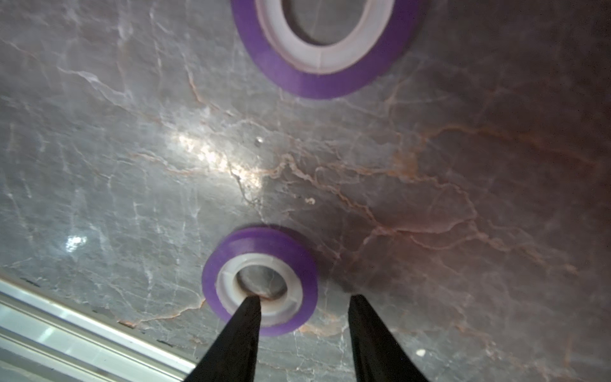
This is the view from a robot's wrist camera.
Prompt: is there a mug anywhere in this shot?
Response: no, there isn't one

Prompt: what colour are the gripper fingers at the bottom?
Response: black

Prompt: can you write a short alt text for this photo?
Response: a gripper reaches toward a roll of purple tape on a veined, marble-look surface, with another roll at the top edge.

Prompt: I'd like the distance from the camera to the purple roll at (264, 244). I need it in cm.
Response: Close to 9.1 cm.

